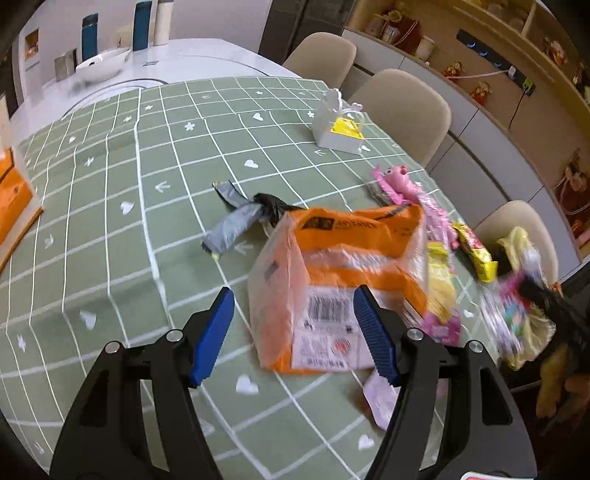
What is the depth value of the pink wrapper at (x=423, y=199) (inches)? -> 10.0 in
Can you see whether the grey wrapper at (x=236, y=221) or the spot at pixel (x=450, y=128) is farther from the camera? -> The spot at pixel (x=450, y=128)
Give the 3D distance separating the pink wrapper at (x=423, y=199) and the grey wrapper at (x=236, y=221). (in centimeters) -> 23.1 cm
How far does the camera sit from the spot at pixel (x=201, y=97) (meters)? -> 0.297 m
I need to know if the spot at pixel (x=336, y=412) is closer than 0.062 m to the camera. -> No
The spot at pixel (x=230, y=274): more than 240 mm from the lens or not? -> No
